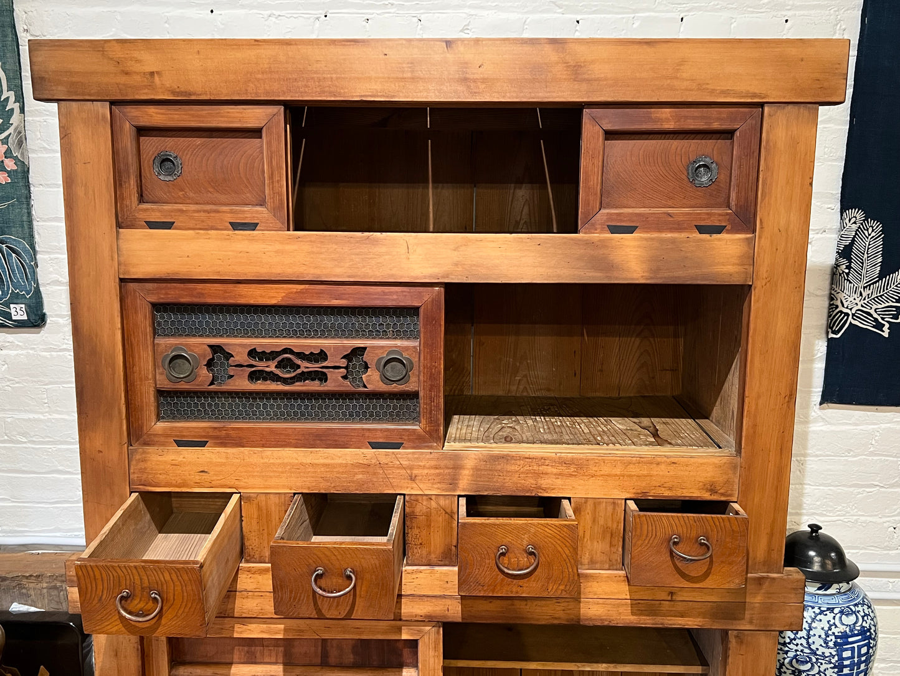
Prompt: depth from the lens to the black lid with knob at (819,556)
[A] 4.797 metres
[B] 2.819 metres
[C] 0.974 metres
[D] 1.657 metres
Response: D

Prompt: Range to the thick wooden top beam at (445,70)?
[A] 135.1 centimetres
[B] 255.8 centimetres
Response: A

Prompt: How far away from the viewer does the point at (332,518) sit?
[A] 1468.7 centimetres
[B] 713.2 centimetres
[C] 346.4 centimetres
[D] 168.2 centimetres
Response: D

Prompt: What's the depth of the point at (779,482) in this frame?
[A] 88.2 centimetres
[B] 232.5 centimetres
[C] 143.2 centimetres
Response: C

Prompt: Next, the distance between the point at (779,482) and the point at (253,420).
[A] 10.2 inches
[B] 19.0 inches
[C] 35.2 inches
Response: C

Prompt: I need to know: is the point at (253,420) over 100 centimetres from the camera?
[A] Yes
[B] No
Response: A

